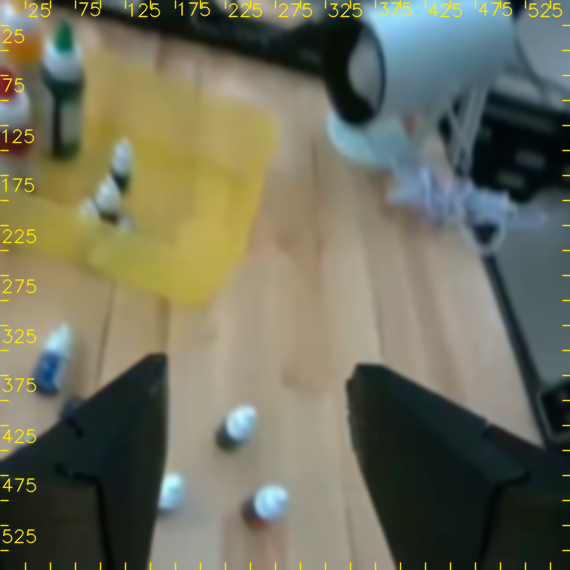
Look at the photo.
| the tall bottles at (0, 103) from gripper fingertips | 301 millimeters |
